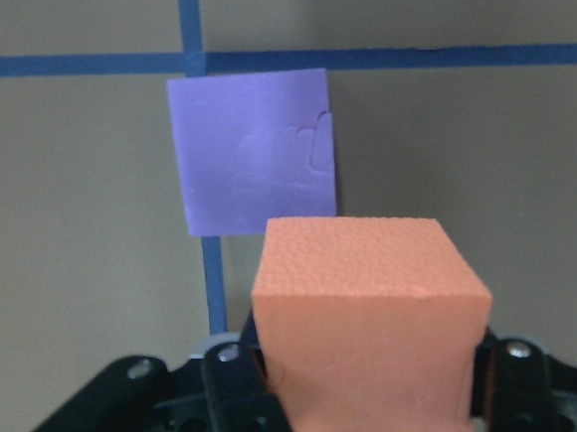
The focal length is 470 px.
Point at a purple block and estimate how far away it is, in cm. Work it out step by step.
Pixel: (253, 132)
Endpoints: (247, 75), (258, 232)
Size in pixels = √((258 - 247)² + (232 - 75)²) = 157 px
Physical size ≈ 6.0 cm
Distance from the camera = focal length · physical size / size in pixels = 470 · 6.0 / 157 = 18.0 cm
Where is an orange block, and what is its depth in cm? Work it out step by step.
Pixel: (372, 308)
Endpoints: (256, 325), (485, 325)
Size in pixels = 485 - 256 = 229 px
Physical size ≈ 5.6 cm
Distance from the camera = focal length · physical size / size in pixels = 470 · 5.6 / 229 = 11.5 cm
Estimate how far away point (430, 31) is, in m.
0.224
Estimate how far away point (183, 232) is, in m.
0.246
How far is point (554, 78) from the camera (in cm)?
22.9
